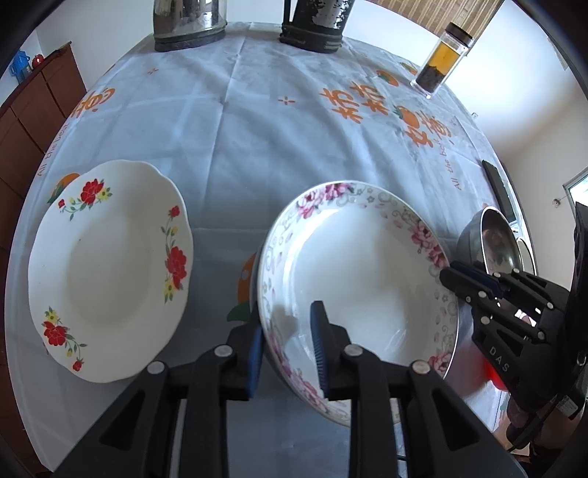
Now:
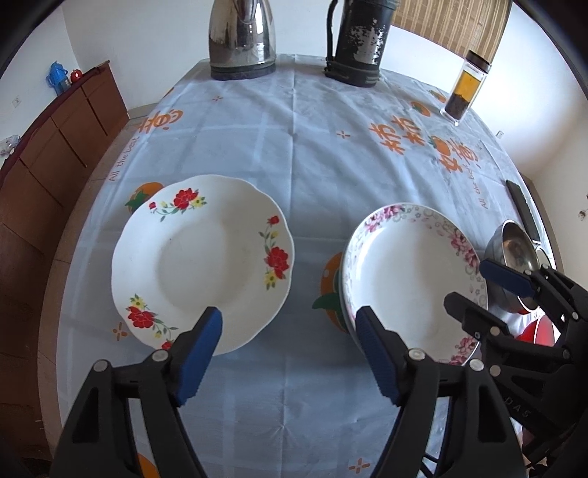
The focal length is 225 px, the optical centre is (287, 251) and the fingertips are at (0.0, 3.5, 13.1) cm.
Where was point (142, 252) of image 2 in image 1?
[53, 258]
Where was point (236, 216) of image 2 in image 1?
[140, 208]
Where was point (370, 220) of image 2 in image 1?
[305, 201]
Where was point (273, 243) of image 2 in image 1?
[173, 242]
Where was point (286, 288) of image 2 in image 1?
[183, 301]
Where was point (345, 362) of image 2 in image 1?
[273, 385]
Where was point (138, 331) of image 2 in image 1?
[53, 350]
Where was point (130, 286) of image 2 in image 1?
[44, 298]
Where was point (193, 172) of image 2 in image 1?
[107, 159]
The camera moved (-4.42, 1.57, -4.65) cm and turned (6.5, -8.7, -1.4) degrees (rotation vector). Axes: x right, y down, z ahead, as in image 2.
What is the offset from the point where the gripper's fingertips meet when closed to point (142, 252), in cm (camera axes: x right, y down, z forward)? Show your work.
Same point in image 1: (53, 258)
Lens distortion: too large to triangulate
Depth by eye ≈ 19.5 cm
Right of the camera ≈ -14.8 cm
Down from the camera ≈ 0.1 cm
Offset = (right, down, depth) - fingertips = (-14.8, 0.1, 19.5) - (0.0, 3.5, 13.1) = (-14.8, -3.4, 6.4) cm
Between the fingers? no
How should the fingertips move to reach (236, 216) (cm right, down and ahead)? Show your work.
Same point in image 1: (140, 208)
Lens distortion: too large to triangulate
Depth by eye ≈ 22.1 cm
Right of the camera ≈ -5.1 cm
Down from the camera ≈ -3.6 cm
Offset = (right, down, depth) - fingertips = (-5.1, -3.6, 22.1) - (0.0, 3.5, 13.1) = (-5.1, -7.1, 9.0) cm
Between the fingers? no
